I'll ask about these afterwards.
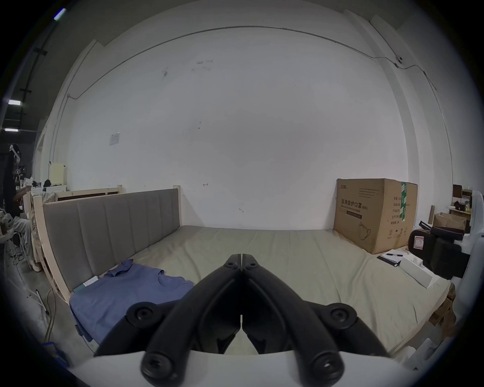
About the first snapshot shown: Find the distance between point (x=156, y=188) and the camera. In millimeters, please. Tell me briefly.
Depth: 1318 millimeters.
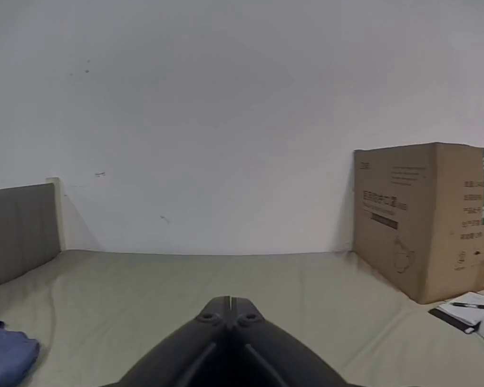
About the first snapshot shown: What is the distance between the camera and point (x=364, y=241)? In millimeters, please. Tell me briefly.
Somewhere near 731 millimeters.
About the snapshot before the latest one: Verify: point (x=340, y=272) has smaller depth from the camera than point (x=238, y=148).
Yes.
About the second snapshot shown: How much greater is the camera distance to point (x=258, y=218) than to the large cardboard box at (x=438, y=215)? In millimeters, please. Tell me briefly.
Something like 603 millimeters.
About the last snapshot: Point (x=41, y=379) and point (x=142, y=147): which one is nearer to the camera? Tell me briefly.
It looks like point (x=41, y=379) is nearer.
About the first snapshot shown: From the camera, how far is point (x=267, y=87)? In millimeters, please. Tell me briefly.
Around 1165 millimeters.
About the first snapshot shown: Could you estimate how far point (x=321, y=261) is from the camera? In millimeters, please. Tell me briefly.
I'd say 657 millimeters.
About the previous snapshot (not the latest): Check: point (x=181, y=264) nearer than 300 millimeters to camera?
No.
